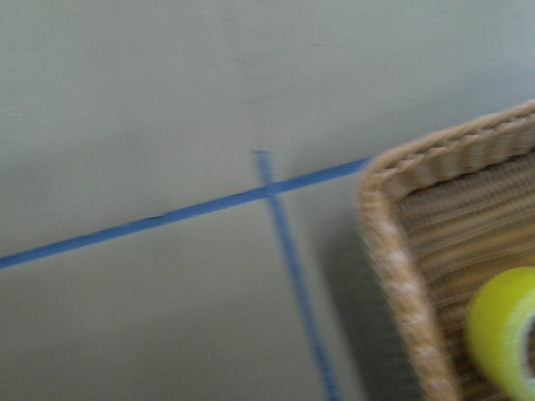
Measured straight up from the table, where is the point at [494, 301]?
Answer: about 3.9 cm
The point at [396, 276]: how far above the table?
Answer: about 6.4 cm
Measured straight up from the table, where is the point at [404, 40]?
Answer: about 0.0 cm
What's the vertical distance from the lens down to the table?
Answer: about 33.8 cm
